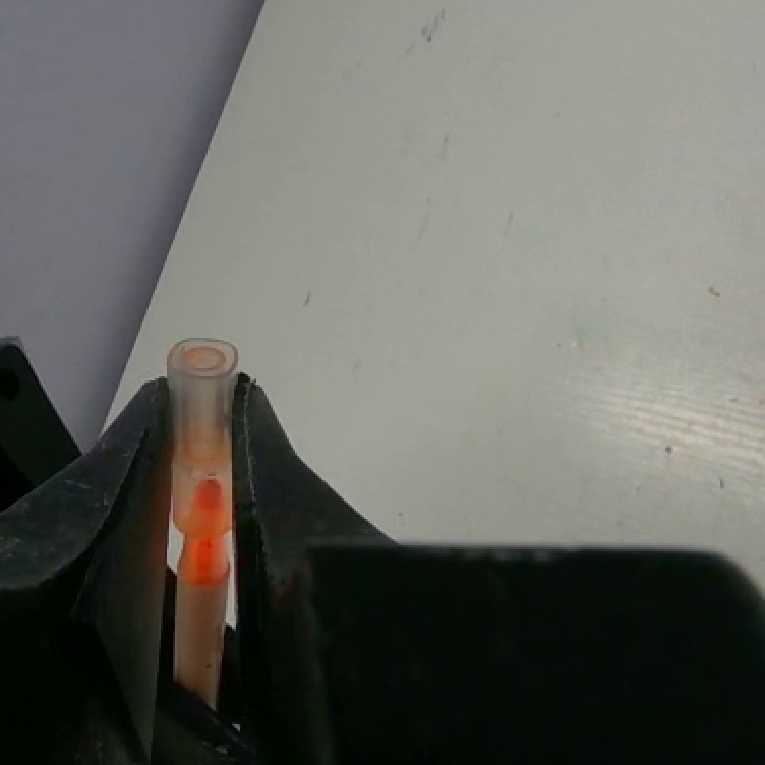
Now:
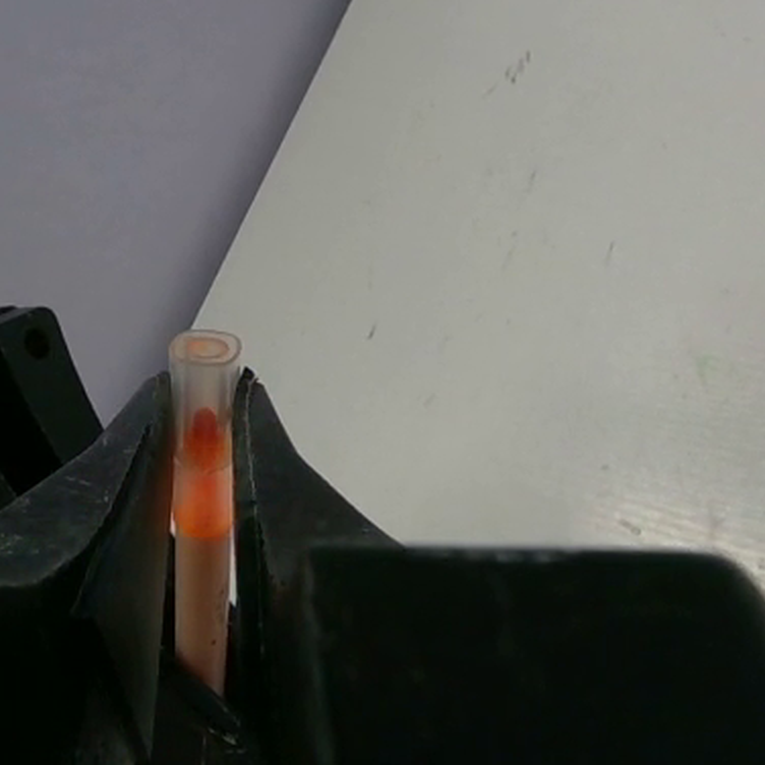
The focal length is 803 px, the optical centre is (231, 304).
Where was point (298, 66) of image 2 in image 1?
[237, 20]
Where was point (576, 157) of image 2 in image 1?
[482, 123]
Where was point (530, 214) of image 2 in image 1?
[441, 182]
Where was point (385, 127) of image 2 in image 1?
[316, 87]
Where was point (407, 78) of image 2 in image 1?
[335, 35]
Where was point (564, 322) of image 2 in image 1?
[468, 291]
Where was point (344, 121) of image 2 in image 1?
[280, 80]
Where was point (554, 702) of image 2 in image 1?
on the gripper
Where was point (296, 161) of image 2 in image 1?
[238, 122]
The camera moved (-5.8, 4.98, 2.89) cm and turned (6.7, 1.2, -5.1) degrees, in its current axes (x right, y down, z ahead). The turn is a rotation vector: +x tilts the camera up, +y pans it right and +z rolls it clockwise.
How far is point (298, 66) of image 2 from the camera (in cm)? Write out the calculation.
In image 1: (237, 20)
Lens distortion: small
Corrected for the turn = (237, 20) rotated by (-6.7, -1.2, 5.1) degrees = (241, 123)
Disparity in x = 241 − 298 = -57 px
Pixels from centre = 241 − 231 = 10 px
Depth = (focal length × move right − pixels from centre × move ahead) ÷ disparity = (803 × (-5.8) − 10 × 2.89) ÷ (-57) = (-4657.4 − 28.9) ÷ (-57) = -4686.3 ÷ (-57) = 82.2 cm
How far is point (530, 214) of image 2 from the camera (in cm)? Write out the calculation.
In image 1: (441, 182)
Lens distortion: small
Corrected for the turn = (441, 182) rotated by (-6.7, -1.2, 5.1) degrees = (427, 295)
Disparity in x = 427 − 530 = -103 px
Pixels from centre = 427 − 231 = 196 px
Depth = (focal length × move right − pixels from centre × move ahead) ÷ disparity = (803 × (-5.8) − 196 × 2.89) ÷ (-103) = (-4657.4 − 566.44) ÷ (-103) = -5223.84 ÷ (-103) = 50.7 cm
